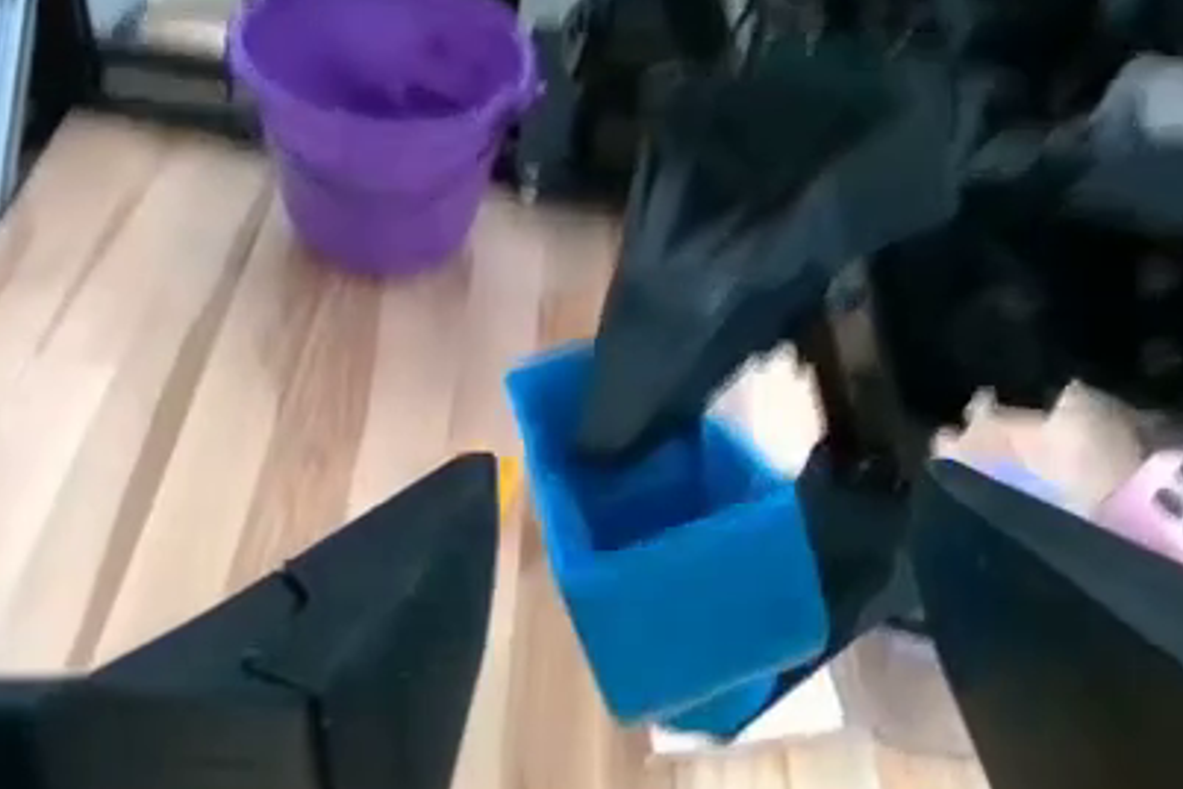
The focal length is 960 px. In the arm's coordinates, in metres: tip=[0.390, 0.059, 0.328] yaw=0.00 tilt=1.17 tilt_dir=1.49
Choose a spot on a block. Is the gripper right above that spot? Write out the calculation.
Block: at (663, 546)
Going straight down, the gripper lands at: (667, 590)
Gap right in the image ≈ -0.001 m
Gap up in the image ≈ 0.004 m
Image right, in the arm's axes = (cos(yaw), sin(yaw)) = (cos(0.00), sin(0.00)) = (1.000, 0.000)
Image up, in the arm's axes = (-sin(yaw), cos(yaw)) = (0.000, 1.000)
Move = gap right × image right + gap up × image up = -0.001 × (1.000, 0.000) + 0.004 × (0.000, 1.000) = (-0.001, 0.004) m
New position = tip + move = (0.390, 0.059) + (-0.001, 0.004) = (0.389, 0.063) m
Length of the move = √((-0.001)² + 0.004²) = 0.004 m
Lined up (within 0.02 m)? 0.004 < 0.02, so yes
